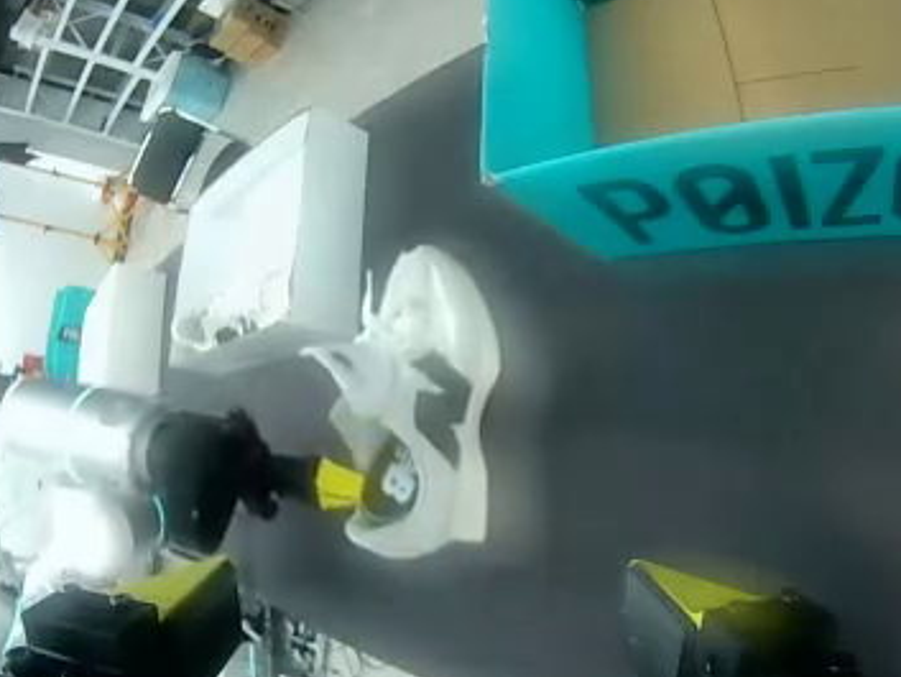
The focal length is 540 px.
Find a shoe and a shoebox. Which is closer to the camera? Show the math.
Shoe: at (417, 379), depth ≈ 45.7 cm
Shoebox: at (774, 34), depth ≈ 31.9 cm
Compare the depths: 31.9 < 45.7
Answer: shoebox
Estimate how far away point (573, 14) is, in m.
0.43
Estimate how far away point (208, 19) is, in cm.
315.2
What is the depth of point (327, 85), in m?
2.28
